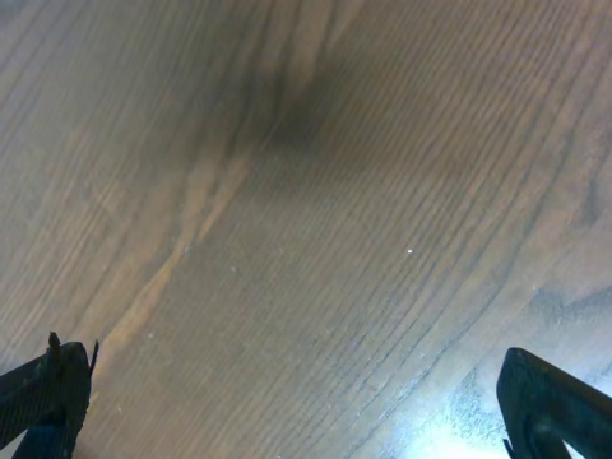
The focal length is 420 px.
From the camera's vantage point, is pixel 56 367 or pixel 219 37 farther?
pixel 219 37

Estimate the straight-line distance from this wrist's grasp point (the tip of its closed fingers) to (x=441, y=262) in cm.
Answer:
16.8

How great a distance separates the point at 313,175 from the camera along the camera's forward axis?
262mm

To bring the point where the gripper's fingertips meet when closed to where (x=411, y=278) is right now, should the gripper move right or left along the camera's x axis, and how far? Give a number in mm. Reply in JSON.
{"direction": "right", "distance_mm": 65}

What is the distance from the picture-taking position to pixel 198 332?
0.921 feet

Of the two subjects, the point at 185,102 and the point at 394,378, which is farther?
the point at 185,102

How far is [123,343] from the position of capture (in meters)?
0.296

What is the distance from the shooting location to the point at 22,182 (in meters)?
0.326

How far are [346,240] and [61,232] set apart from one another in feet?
0.729

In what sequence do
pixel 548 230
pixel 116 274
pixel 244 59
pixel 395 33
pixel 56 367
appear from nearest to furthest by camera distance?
pixel 56 367 < pixel 548 230 < pixel 395 33 < pixel 244 59 < pixel 116 274

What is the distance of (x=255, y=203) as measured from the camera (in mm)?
272

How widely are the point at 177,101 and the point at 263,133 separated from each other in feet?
0.232

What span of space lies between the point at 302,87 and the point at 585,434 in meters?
0.237

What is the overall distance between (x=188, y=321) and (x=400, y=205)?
16.2 centimetres

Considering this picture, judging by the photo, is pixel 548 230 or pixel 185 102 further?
pixel 185 102

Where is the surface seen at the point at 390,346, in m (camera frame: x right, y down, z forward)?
(0.050, 0.069, 0.247)

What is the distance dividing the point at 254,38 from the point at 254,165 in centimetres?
8.5

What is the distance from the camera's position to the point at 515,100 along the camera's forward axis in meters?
0.232

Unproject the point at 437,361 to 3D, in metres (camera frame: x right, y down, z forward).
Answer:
(0.076, 0.076, 0.240)

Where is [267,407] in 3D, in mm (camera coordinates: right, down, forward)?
(-25, 115, 267)

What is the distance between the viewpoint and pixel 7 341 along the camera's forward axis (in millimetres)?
326

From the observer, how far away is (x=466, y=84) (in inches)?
9.41

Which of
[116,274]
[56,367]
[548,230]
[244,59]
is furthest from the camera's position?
[116,274]

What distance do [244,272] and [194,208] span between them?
5.7 cm

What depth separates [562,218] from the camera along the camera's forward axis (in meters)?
0.225

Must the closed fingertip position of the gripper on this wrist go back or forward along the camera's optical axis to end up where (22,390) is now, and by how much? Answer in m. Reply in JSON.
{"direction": "back", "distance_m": 0.024}

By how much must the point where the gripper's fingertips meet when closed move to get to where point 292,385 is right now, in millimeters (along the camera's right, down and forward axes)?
(-6, 65, 168)
